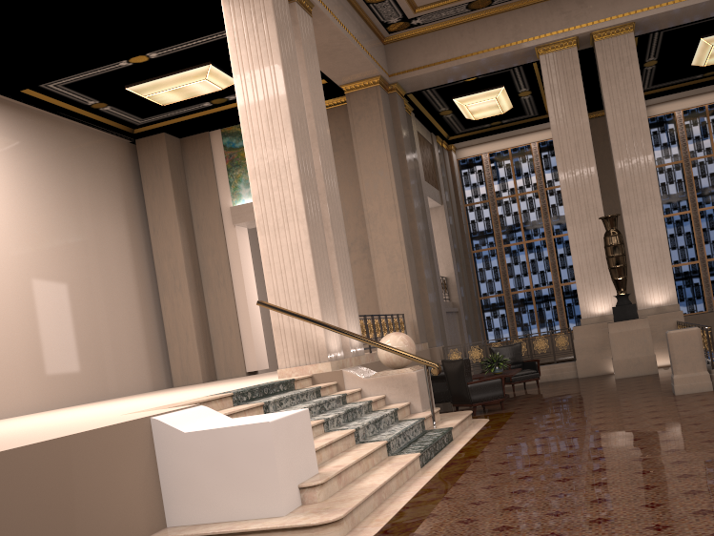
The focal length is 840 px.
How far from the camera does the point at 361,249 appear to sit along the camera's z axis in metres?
17.4

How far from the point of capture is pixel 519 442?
8.60 metres

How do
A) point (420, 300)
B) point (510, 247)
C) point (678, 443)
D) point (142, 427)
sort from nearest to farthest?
1. point (142, 427)
2. point (678, 443)
3. point (420, 300)
4. point (510, 247)

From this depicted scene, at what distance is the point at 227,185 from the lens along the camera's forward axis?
60.2ft

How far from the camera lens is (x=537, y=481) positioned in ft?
20.9

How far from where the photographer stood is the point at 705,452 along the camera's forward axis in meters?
6.52

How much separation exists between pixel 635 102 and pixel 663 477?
11578 millimetres

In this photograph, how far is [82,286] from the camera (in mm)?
15563

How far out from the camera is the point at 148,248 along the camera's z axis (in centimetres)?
1819

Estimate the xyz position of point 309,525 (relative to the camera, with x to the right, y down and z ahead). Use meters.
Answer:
(-0.31, 1.67, 5.32)

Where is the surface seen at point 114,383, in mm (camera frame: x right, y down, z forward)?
(-4676, 2231, 15945)

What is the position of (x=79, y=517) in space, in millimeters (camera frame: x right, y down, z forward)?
(-1702, 1526, 4994)

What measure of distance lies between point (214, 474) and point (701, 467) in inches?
136

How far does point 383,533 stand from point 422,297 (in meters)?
11.7

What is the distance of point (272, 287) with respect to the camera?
1099 centimetres

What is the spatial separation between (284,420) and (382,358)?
189 inches

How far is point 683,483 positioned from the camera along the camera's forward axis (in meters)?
5.56

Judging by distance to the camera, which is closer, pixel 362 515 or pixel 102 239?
pixel 362 515

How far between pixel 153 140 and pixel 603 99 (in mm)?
9138

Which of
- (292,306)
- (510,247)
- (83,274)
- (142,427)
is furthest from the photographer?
(510,247)

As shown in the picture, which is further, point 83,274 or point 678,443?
point 83,274

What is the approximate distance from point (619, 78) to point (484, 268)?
871 cm

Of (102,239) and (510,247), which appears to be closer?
(102,239)
